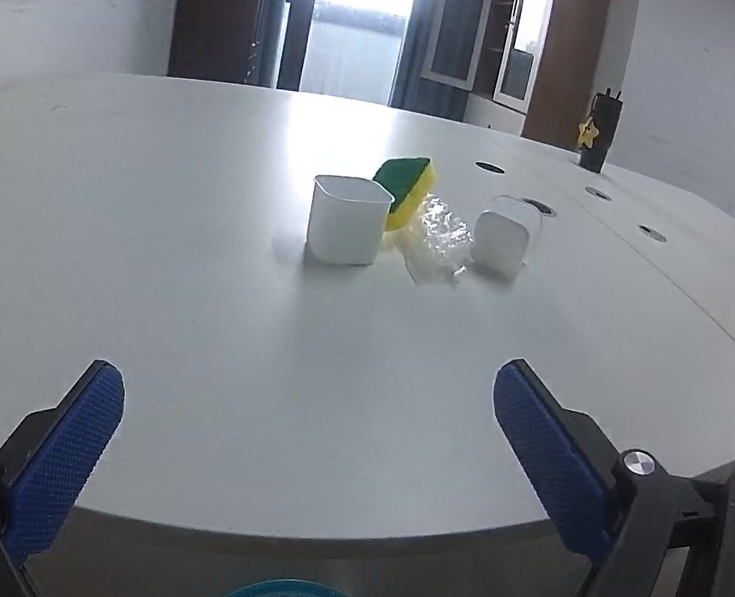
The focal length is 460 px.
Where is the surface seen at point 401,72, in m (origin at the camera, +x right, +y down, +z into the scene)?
(0.293, -1.692, 3.187)

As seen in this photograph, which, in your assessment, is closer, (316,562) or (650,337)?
(316,562)

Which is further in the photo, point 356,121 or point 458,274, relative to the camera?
point 356,121

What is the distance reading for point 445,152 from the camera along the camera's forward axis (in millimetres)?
871

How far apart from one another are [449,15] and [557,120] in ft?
4.12

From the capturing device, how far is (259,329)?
0.927ft

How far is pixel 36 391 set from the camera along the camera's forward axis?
0.610ft

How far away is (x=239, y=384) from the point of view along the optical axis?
0.24 meters

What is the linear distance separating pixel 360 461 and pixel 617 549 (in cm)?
17.0

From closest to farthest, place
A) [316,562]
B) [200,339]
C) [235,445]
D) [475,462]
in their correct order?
1. [316,562]
2. [235,445]
3. [475,462]
4. [200,339]

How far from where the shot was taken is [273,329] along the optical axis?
28.6 cm

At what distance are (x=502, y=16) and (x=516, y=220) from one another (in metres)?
3.02

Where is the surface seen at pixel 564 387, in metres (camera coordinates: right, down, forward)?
(0.140, 0.065, 0.301)

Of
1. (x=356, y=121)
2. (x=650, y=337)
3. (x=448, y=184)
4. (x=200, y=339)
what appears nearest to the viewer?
(x=200, y=339)

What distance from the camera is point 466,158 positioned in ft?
2.80

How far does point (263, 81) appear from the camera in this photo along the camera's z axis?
10.036ft

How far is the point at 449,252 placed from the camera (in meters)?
0.40

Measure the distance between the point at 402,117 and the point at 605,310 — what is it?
2.822 ft

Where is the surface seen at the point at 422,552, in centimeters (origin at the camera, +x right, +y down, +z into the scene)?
(2.8, 11.5, 18.4)

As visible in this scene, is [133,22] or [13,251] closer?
[13,251]

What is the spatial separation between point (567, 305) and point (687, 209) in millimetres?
1079

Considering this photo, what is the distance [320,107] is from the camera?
3.271 feet

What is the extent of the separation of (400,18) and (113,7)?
2551mm
